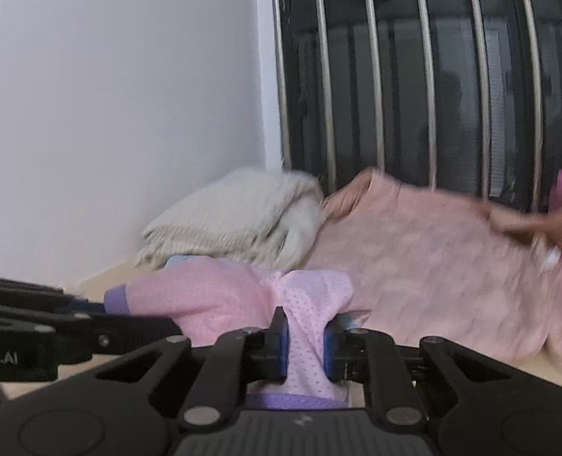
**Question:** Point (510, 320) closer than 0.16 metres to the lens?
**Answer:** No

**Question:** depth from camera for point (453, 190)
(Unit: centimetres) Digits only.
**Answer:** 78.9

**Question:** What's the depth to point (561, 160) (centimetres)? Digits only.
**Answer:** 59.4

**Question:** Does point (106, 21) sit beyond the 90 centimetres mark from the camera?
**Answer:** No

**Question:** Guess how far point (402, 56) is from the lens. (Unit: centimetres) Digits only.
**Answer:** 75.9

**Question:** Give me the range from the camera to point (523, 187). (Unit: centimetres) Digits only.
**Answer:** 70.0

